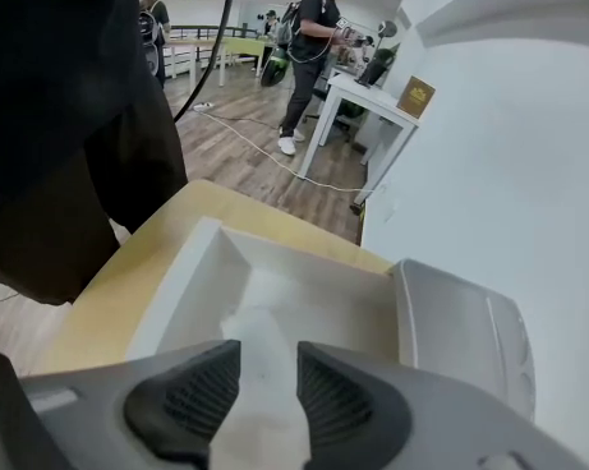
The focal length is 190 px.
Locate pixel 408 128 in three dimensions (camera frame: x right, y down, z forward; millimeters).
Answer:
(711, -654, 1045)

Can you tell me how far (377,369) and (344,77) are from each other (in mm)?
1810

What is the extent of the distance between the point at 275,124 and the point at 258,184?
987 mm

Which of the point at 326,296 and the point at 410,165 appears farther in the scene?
the point at 410,165

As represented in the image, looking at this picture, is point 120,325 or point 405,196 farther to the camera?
point 405,196

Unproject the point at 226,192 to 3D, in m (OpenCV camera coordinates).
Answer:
(-0.103, -0.067, 0.282)

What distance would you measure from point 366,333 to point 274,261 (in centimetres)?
13.7

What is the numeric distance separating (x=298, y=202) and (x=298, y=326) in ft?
3.79

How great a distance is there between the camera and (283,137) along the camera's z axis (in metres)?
1.62

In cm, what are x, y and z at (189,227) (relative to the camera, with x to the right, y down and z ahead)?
(-13.8, -1.0, 23.2)

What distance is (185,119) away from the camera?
5.020 feet

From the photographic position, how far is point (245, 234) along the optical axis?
0.17 m

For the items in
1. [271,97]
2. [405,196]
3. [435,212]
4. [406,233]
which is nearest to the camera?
[435,212]

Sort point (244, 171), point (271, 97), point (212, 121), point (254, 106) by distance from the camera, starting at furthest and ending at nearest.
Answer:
point (271, 97), point (254, 106), point (212, 121), point (244, 171)

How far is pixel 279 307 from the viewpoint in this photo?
0.642 feet

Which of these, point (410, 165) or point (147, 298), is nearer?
point (147, 298)

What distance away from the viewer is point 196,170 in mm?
1198

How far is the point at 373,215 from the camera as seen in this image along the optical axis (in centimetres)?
120.5

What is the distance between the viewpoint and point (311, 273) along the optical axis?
20.1 cm

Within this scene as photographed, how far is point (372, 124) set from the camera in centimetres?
185.1

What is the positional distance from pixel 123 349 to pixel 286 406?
0.17 m

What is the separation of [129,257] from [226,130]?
1743 millimetres

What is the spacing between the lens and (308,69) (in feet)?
4.15
